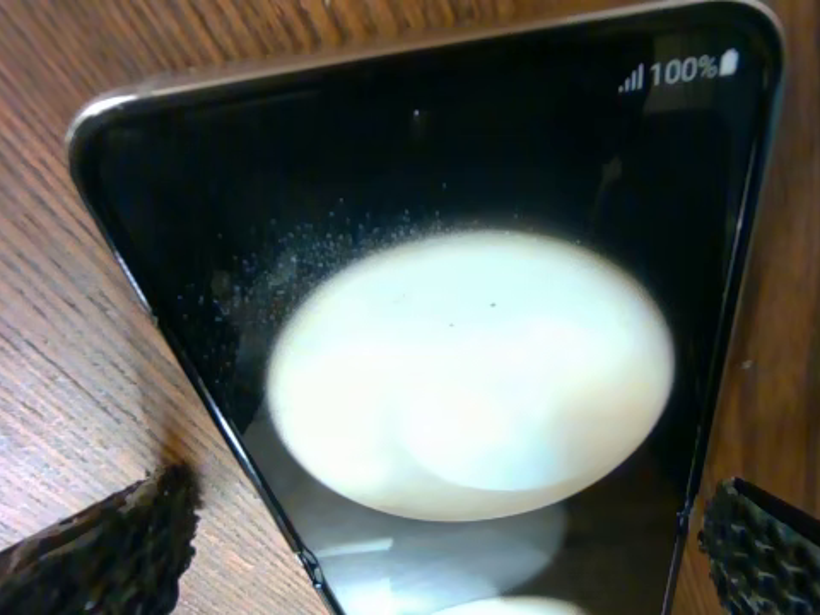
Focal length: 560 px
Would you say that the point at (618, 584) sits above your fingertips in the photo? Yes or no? No
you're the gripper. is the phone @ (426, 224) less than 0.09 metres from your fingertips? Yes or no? Yes
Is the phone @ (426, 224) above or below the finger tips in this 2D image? Above
